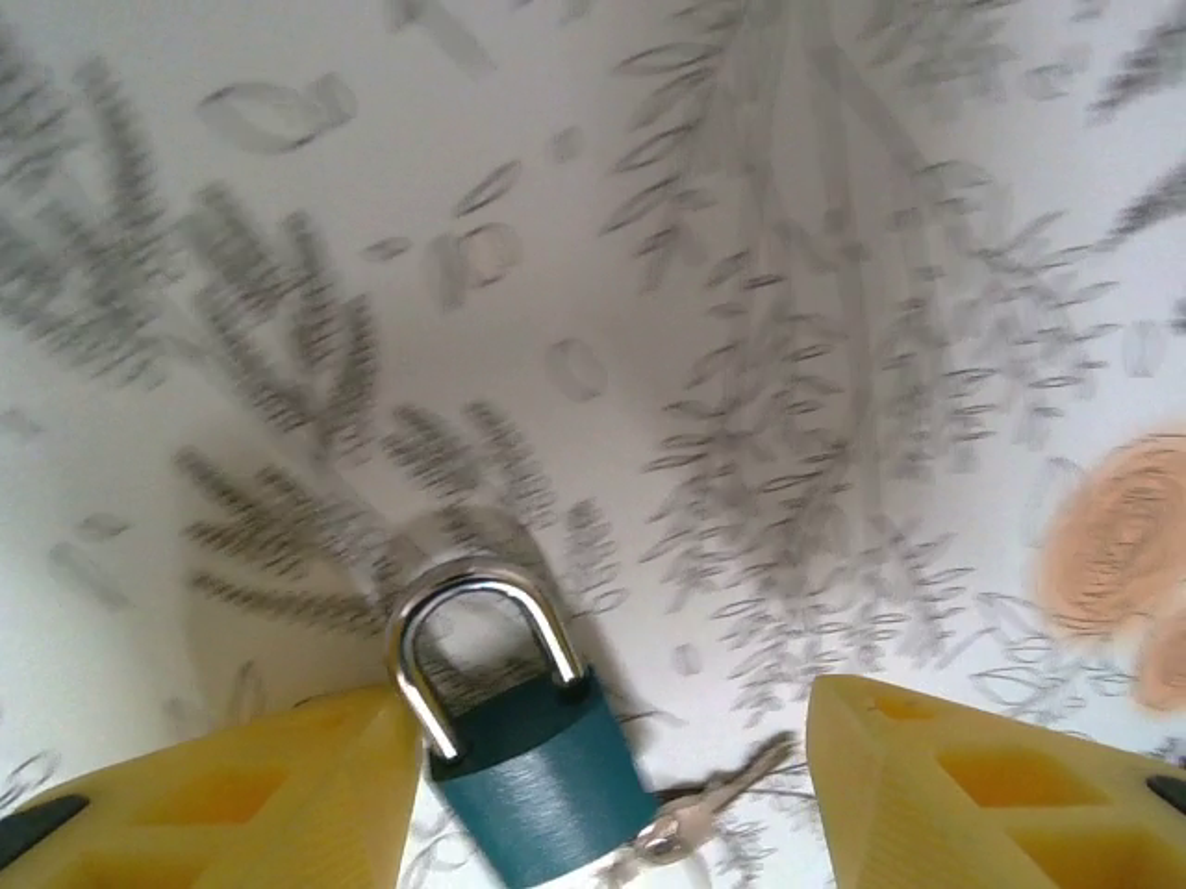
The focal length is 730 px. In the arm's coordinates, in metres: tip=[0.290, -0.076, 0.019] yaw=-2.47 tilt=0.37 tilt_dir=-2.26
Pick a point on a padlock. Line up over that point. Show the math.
Padlock: at (534, 788)
Spot straight below the gripper: (596, 699)
Error right in the picture ≈ -0.010 m
Error up in the picture ≈ -0.008 m
Picture right, in the arm's axes = (cos(yaw), sin(yaw)) = (cos(-2.47), sin(-2.47)) = (-0.783, -0.622)
Picture up, in the arm's axes = (-sin(yaw), cos(yaw)) = (0.622, -0.783)
Move = error right × picture right + error up × picture up = -0.010 × (-0.783, -0.622) + (-0.008) × (0.622, -0.783) = (0.003, 0.012) m
Target = tip + move = (0.290, -0.076) + (0.003, 0.012) = (0.293, -0.064) m
Distance to move = √(0.003² + 0.012²) = 0.012 m
Already lined up (within 0.02 m)? 0.012 < 0.02, so yes
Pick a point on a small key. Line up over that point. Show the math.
Small key: at (719, 795)
Spot straight below the gripper: (596, 699)
Error right in the picture ≈ 0.023 m
Error up in the picture ≈ -0.030 m
Picture right, in the arm's axes = (cos(yaw), sin(yaw)) = (cos(-2.47), sin(-2.47)) = (-0.783, -0.622)
Picture up, in the arm's axes = (-sin(yaw), cos(yaw)) = (0.622, -0.783)
Move = error right × picture right + error up × picture up = 0.023 × (-0.783, -0.622) + (-0.030) × (0.622, -0.783) = (-0.037, 0.009) m
Target = tip + move = (0.290, -0.076) + (-0.037, 0.009) = (0.253, -0.067) m
Distance to move = √((-0.037)² + 0.009²) = 0.038 m
Already lined up (within 0.02 m)? 0.038 ≥ 0.02, so no
